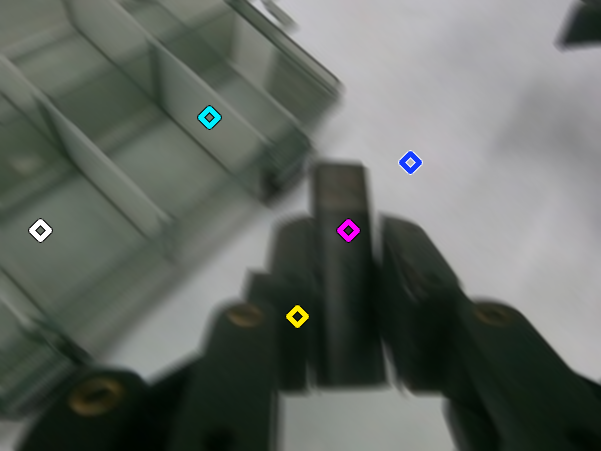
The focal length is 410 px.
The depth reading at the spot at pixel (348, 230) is 101 mm.
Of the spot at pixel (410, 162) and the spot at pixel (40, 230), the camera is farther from the spot at pixel (410, 162).
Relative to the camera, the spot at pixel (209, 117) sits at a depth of 172 mm.
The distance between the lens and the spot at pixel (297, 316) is 74 mm.
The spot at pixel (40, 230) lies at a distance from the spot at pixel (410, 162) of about 180 mm.
